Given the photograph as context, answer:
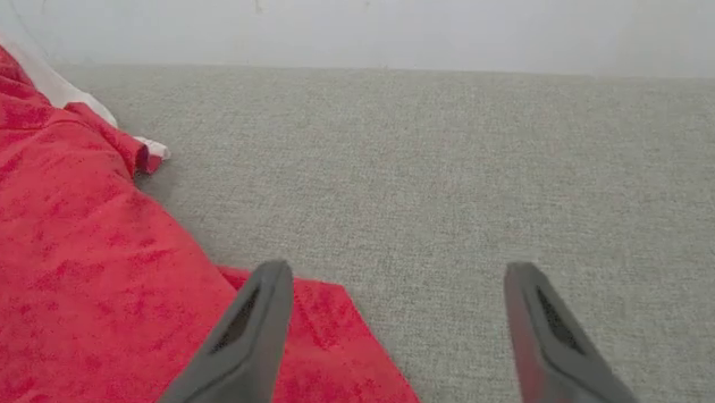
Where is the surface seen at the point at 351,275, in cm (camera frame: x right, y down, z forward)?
(-0.3, 3.2, 24.2)

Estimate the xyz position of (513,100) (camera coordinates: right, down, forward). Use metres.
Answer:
(0.108, -0.070, 0.387)

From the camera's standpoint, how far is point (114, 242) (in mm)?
235

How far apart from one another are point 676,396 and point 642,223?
10.4 centimetres

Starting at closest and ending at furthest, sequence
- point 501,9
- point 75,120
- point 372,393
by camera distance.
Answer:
point 372,393
point 75,120
point 501,9

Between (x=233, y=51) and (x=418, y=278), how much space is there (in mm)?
426

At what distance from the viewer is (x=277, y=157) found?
1.111 feet

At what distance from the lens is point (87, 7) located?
58.5 cm

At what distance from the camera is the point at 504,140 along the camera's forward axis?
34.1 centimetres

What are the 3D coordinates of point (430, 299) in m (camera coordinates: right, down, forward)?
(0.030, 0.040, 0.226)

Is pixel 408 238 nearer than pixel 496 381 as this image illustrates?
No

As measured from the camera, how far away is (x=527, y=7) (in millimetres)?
528

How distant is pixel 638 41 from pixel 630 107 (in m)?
0.204

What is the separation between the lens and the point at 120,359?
200 millimetres

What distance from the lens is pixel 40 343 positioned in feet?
0.691

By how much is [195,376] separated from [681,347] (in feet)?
0.612

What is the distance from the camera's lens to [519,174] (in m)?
0.305

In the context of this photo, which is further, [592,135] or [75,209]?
[592,135]

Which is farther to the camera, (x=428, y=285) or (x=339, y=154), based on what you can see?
(x=339, y=154)

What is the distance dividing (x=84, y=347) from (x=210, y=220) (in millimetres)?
92

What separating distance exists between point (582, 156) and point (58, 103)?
0.981ft

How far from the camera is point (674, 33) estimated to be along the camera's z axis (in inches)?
20.56

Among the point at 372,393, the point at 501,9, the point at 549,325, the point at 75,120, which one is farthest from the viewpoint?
the point at 501,9
